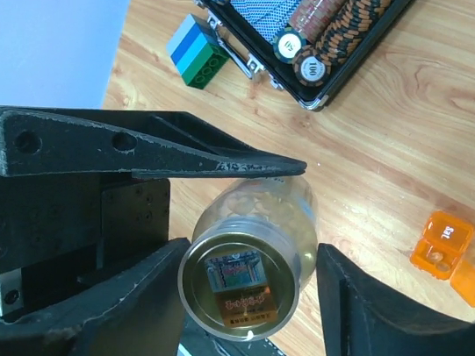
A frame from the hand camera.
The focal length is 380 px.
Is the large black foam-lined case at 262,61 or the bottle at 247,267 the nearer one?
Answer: Should be the bottle.
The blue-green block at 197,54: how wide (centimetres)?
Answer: 8.3 centimetres wide.
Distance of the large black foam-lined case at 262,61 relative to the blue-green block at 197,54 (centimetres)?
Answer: It's about 11.6 centimetres.
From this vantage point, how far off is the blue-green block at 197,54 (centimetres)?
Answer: Roughly 50.9 centimetres from the viewpoint.
